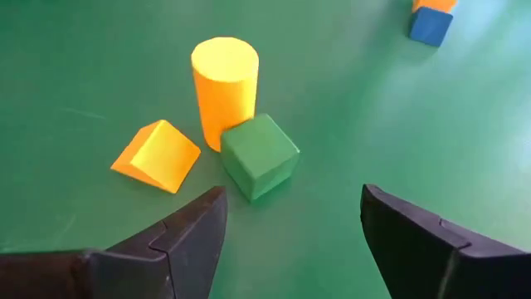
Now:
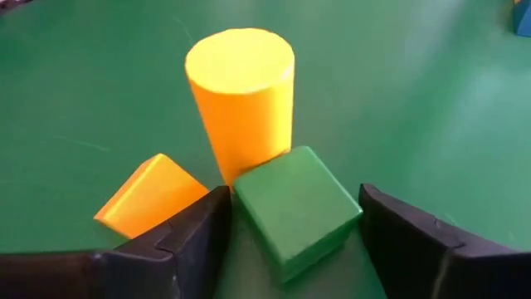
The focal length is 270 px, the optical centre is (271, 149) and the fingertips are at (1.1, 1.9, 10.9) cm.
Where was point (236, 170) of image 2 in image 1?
[216, 131]
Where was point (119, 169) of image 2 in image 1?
[120, 132]
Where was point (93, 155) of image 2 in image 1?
[95, 123]
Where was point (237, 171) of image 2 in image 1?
[218, 131]
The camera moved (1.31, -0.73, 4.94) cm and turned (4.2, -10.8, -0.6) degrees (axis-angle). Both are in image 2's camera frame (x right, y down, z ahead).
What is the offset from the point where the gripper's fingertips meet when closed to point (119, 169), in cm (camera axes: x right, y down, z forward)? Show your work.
Same point in image 1: (120, 132)
Lens distortion: small
Without the rotation = (120, 132) rotated by (-4.2, 10.8, 0.6) degrees = (181, 151)
Disparity in x = 181 - 119 = 62 px
Pixels from centre = 181 - 271 = -90 px
Depth = (focal length × move right - pixels from centre × move ahead) / disparity = (270 × 1.31 - (-90) × 4.94) / 62 = (353.7 - (-444.6)) / 62 = 798.3 / 62 = 12.9 cm
Right of the camera = (x - centre x) × depth / focal length = (119 - 271) × 12.9 / 270 = -7.3 cm
Down from the camera = (y - centre y) × depth / focal length = (169 - 149) × 12.9 / 270 = 1.0 cm
Offset = (right, down, depth) - fingertips = (-7.3, 1.0, 12.9) - (1.1, 1.9, 10.9) = (-8.4, -0.9, 2.0) cm
Between the fingers? no
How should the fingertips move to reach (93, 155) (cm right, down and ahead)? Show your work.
Same point in image 1: (95, 123)
Lens distortion: small
Without the rotation = (95, 123) rotated by (-4.2, 10.8, 0.6) degrees = (161, 143)
Disparity in x = 161 - 93 = 68 px
Pixels from centre = 161 - 271 = -110 px
Depth = (focal length × move right - pixels from centre × move ahead) / disparity = (270 × 1.31 - (-110) × 4.94) / 68 = (353.7 - (-543.4)) / 68 = 897.1 / 68 = 13.2 cm
Right of the camera = (x - centre x) × depth / focal length = (93 - 271) × 13.2 / 270 = -8.7 cm
Down from the camera = (y - centre y) × depth / focal length = (155 - 149) × 13.2 / 270 = 0.3 cm
Offset = (right, down, depth) - fingertips = (-8.7, 0.3, 13.2) - (1.1, 1.9, 10.9) = (-9.8, -1.6, 2.3) cm
Between the fingers? no
